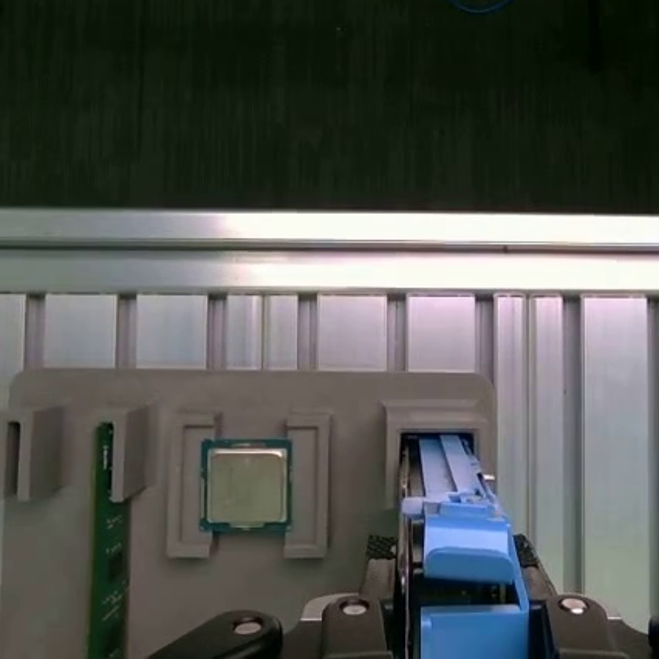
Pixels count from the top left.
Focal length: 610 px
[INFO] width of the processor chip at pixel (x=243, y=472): 35 millimetres
